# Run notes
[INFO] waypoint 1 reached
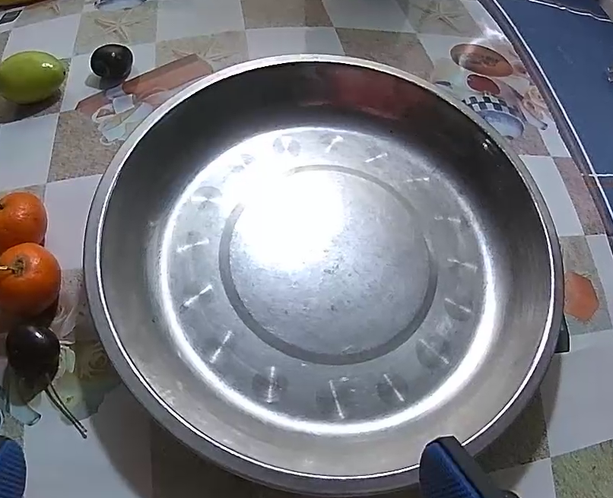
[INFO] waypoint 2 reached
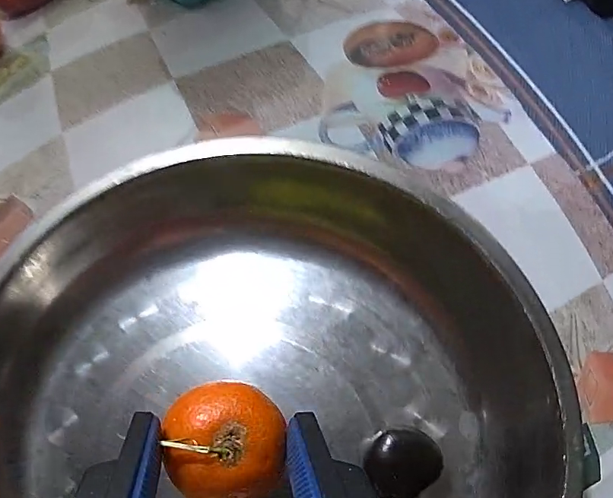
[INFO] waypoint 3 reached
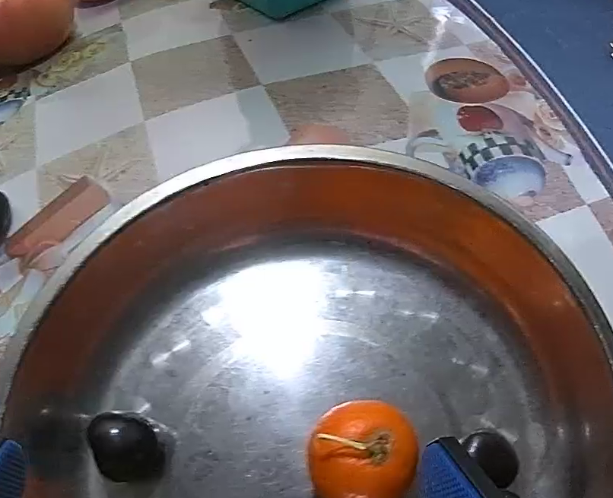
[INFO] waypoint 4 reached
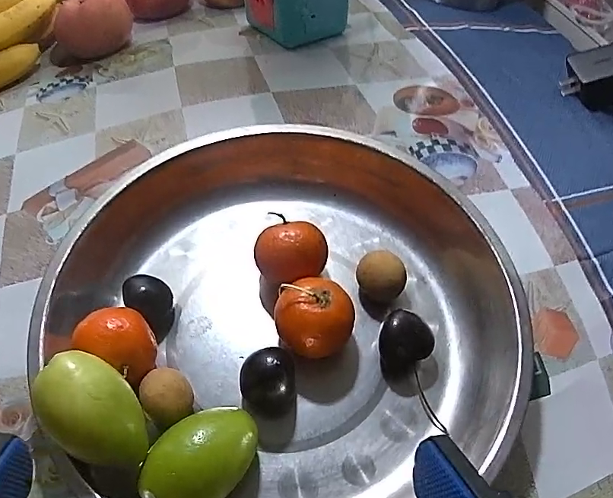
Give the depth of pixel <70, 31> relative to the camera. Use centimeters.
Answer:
34.6 cm
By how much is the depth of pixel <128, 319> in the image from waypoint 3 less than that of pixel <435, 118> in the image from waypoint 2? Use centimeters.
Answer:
3.6 cm
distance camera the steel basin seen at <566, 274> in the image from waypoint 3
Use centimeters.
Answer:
15.7 cm
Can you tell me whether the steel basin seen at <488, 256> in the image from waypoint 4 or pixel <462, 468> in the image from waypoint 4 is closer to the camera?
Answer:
pixel <462, 468> in the image from waypoint 4
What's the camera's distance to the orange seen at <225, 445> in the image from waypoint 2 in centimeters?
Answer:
11.3 cm
